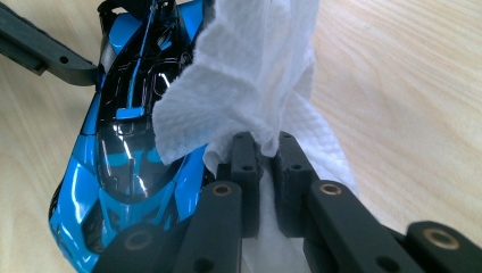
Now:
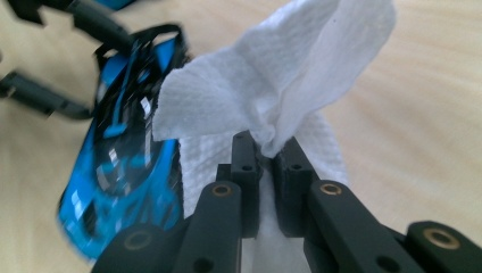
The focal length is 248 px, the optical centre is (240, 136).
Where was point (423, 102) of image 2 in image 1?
out of view
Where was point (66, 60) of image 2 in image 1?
[65, 9]
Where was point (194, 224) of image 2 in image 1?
on the gripper
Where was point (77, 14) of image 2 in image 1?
moved
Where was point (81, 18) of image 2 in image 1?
moved
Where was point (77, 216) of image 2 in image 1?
[75, 220]
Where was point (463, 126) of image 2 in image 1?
out of view
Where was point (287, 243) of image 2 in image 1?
moved
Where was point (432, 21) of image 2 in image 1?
out of view
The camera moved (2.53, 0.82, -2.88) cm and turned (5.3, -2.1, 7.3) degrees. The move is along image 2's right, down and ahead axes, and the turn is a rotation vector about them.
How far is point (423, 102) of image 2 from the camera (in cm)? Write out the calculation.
In image 1: out of view, so can't triangulate
Depth ≈ 13.2 cm
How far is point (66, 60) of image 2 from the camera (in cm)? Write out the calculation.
In image 1: (65, 9)
Lens distortion: small
Corrected for the turn = (65, 9) rotated by (-5.3, 2.1, -7.3) degrees = (72, 60)
Parallax in x = 72 - 66 = 6 px, too small to triangulate
Depth ≈ 24.2 cm
